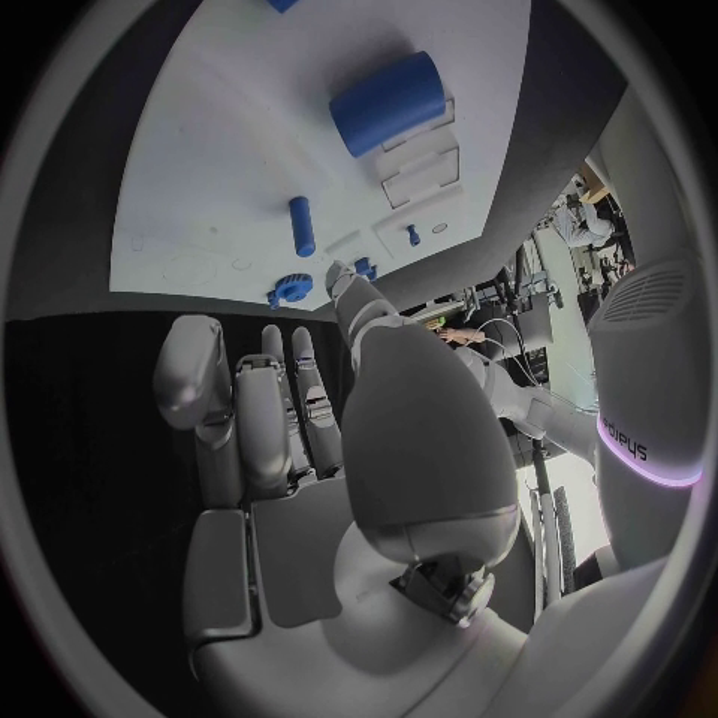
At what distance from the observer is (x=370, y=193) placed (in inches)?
6.59

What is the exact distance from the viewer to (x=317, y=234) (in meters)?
0.204

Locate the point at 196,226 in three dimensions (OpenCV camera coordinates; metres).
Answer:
(-0.133, -0.089, 0.123)

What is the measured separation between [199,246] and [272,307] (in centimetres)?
15.9

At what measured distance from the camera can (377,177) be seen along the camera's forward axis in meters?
0.147

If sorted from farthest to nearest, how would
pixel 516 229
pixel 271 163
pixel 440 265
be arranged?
pixel 440 265 > pixel 516 229 > pixel 271 163

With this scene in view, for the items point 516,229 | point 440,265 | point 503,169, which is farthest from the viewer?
point 440,265

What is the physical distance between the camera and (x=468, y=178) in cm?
16.1

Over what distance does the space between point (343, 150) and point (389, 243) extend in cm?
15.0

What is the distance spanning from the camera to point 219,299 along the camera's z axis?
0.258 m

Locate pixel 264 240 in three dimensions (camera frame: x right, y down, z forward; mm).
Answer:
(-94, -98, 180)

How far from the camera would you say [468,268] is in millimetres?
479

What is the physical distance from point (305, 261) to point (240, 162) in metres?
0.153

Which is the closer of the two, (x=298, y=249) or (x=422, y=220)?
(x=298, y=249)

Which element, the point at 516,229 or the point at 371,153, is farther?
the point at 516,229

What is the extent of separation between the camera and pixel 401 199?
0.157 metres

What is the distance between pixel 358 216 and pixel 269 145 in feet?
0.382

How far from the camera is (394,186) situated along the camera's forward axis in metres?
0.140

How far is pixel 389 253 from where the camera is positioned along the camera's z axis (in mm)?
287

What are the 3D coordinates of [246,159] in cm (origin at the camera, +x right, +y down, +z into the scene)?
(-7.3, -10.6, 9.6)

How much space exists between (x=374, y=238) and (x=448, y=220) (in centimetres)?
10.2

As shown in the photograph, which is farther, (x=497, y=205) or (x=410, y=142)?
(x=497, y=205)

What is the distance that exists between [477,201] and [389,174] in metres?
0.153
